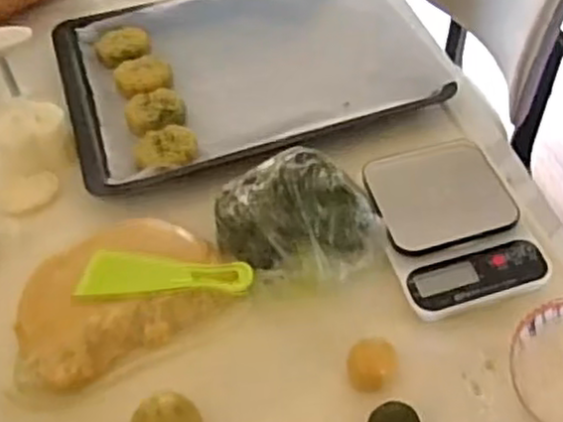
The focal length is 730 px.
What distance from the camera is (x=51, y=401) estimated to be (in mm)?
609

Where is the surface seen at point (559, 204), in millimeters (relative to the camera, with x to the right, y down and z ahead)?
(653, -13, 1650)

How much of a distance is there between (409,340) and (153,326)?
207mm

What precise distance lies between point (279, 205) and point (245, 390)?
0.15 m

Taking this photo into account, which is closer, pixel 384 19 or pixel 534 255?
pixel 534 255

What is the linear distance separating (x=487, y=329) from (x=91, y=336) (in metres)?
0.31

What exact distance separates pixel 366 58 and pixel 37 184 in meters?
0.37

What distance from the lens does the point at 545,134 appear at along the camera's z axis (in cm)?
172.8

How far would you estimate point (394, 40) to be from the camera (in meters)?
0.84

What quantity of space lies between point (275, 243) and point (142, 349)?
0.436 ft

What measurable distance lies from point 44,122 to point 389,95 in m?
0.35

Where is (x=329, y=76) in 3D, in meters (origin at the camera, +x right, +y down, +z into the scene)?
(0.056, -0.156, 0.846)

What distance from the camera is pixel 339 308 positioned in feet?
2.05

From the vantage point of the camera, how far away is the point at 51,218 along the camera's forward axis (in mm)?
719

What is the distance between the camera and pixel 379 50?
2.762ft

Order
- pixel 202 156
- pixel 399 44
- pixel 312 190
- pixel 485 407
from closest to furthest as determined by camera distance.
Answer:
1. pixel 485 407
2. pixel 312 190
3. pixel 202 156
4. pixel 399 44

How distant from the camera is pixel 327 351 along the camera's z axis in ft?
1.98

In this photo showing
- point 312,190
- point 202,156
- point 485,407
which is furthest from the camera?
point 202,156

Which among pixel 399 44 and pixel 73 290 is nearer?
pixel 73 290

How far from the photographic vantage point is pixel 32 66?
846 millimetres

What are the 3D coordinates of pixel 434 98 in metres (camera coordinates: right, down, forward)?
(0.168, -0.123, 0.784)

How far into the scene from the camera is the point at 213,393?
598mm

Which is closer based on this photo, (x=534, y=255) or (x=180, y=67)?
(x=534, y=255)
